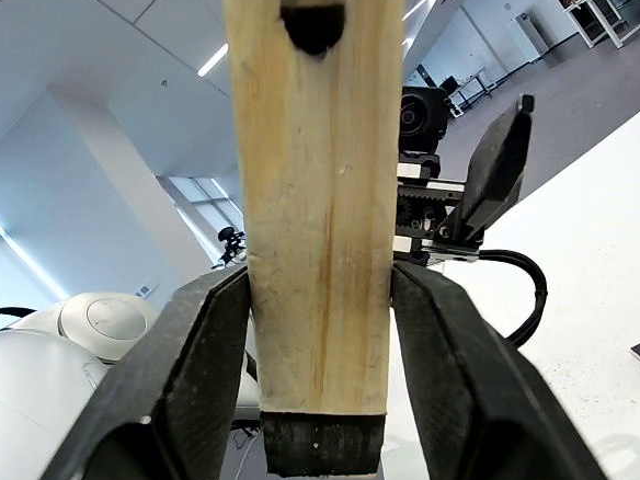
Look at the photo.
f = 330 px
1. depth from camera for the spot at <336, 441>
4.1 inches
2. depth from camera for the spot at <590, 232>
16.9 inches
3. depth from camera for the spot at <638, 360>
10.2 inches
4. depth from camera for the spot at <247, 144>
3.3 inches
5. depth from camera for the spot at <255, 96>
3.1 inches
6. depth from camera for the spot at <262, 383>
3.9 inches
